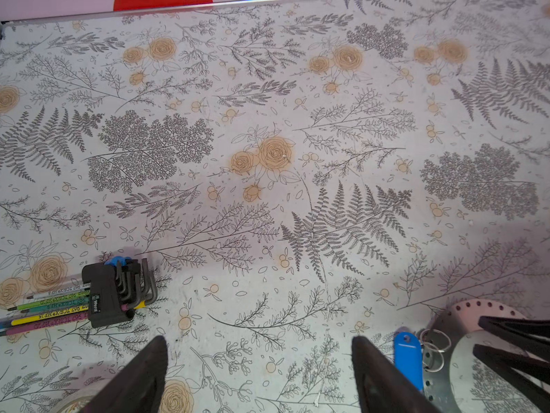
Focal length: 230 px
The point at 59,118 and the point at 271,360: which of them is farther from the lens?
=> The point at 59,118.
What is the distance between the camera and the point at 341,220 in millimetres?
=> 264 mm.
From the camera, how far is the point at 278,357 in millimetres?
=> 219 mm.
Between the point at 100,244 and the point at 271,360, what's the distance in millimetres?
=> 216 mm.
